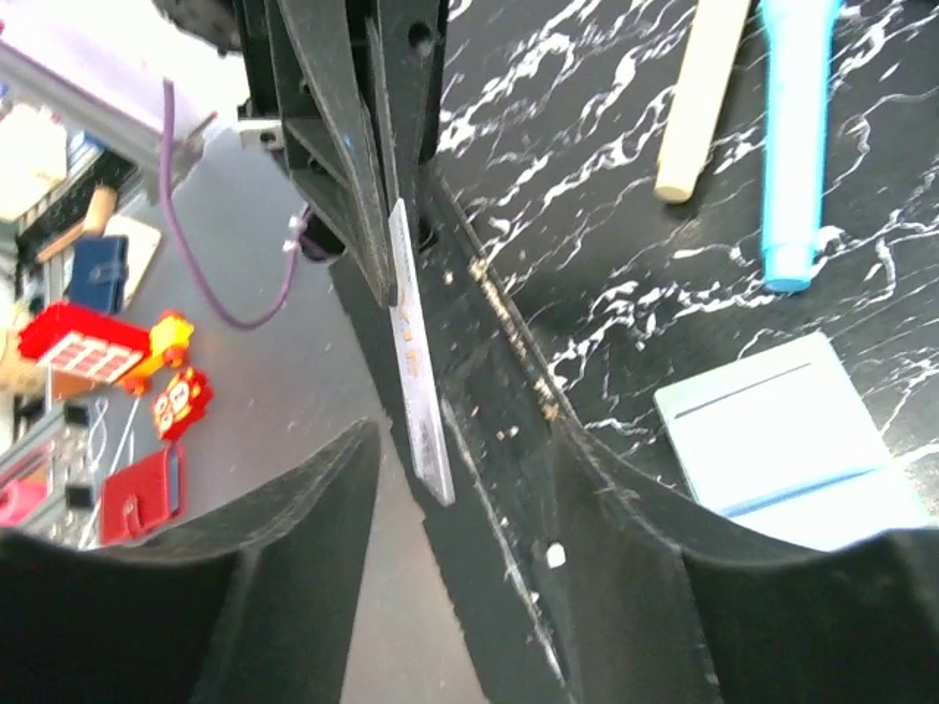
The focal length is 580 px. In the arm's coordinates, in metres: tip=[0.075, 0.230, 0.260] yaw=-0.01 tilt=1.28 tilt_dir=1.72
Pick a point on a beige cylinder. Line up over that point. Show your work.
Beige cylinder: pixel (719, 22)
Spot straight below the gripper: (658, 522)
Offset right in the image ≈ 0.090 m
Offset up in the image ≈ 0.329 m
Image right, in the arm's axes = (cos(yaw), sin(yaw)) = (cos(-0.01), sin(-0.01)) = (1.000, -0.010)
Image up, in the arm's axes = (-sin(yaw), cos(yaw)) = (0.010, 1.000)
Move = offset right × image right + offset up × image up = 0.090 × (1.000, -0.010) + 0.329 × (0.010, 1.000) = (0.093, 0.328) m
Goal = tip + move = (0.075, 0.230) + (0.093, 0.328) = (0.168, 0.558) m
Length of the move = √(0.093² + 0.328²) = 0.341 m
Already lined up (within 0.02 m)? 0.341 ≥ 0.02, so no
